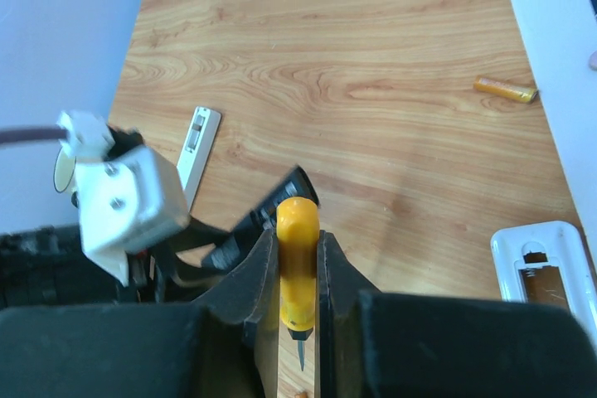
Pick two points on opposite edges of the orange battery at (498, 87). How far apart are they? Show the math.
Actual size ≈ 4.3 cm
Opposite edges: (473, 82), (535, 96)
Size in the image = √((535 − 473)² + (96 − 82)²) = 64 px
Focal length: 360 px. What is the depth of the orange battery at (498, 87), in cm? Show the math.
Depth = focal length × actual size / size in the image = 360 × 4.3 / 64 = 24.2 cm
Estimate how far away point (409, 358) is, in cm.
3.1
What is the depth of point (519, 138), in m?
0.25
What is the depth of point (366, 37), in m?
0.35
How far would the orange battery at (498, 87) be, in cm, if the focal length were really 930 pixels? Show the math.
Depth = focal length × actual size / size in the image = 930 × 4.3 / 64 = 62.5 cm
